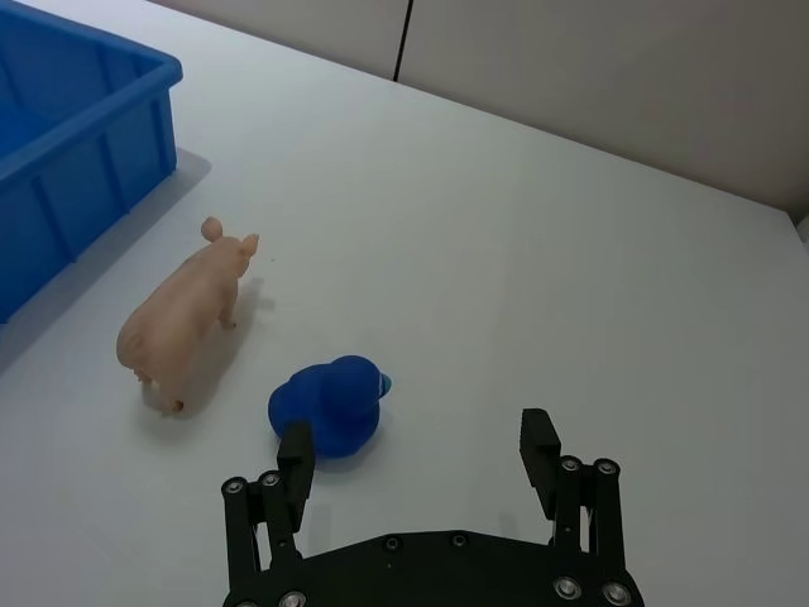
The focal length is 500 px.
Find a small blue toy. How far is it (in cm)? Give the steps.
Location: (329, 404)
Edge pixels: (289, 379), (376, 427)
Size in pixels = √((376 - 289)² + (427 - 379)²) = 99 px
Real size ≈ 4.3 cm
Distance from the camera = focal length · real size / size in pixels = 500 · 4.3 / 99 = 21.7 cm
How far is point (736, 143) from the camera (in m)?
0.472
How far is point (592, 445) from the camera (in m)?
0.264
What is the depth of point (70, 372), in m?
0.230
